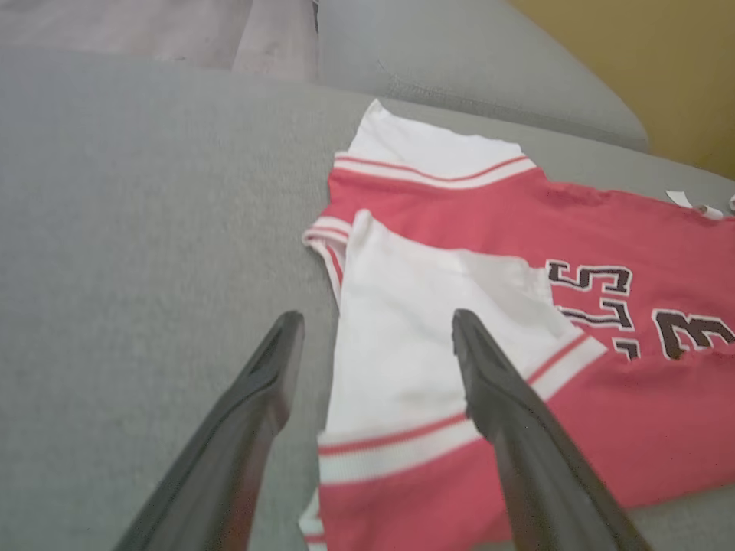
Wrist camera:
- How far apart are point [10, 330] and point [487, 310] in real space, point to point, in inches? Return JSON.
- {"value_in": 8.5}
- Quick one: depth of point [487, 310], in inches? Return JSON.
- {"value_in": 7.8}
- Quick sanity check: point [550, 143] more than 37 in out from the camera? Return JSON.
- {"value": false}
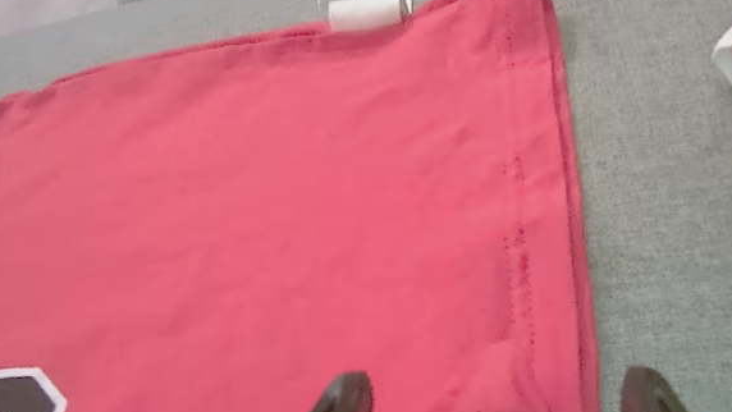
- How far apart are point [138, 242] and point [0, 69] in real space, point to point, in inches? Return JSON.
- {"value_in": 6.8}
- Quick one: depth of point [186, 146], in inches? Return JSON.
- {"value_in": 9.3}
- Quick sanity check: point [461, 60] more than 4.3 in out from the camera? Return JSON.
- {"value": true}
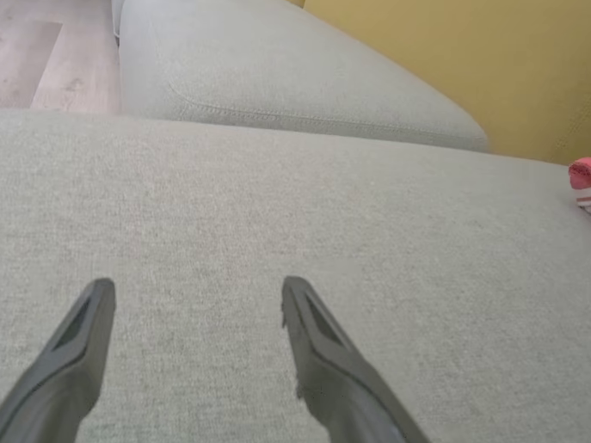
- How far apart are point [460, 261] and point [178, 367] in real space, point to point, in inches? Return JSON.
- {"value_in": 7.6}
- Quick one: depth of point [492, 70], in inches? Return JSON.
- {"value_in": 33.0}
- Quick sanity check: point [178, 367] more than 11 in out from the camera? Return JSON.
- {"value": false}
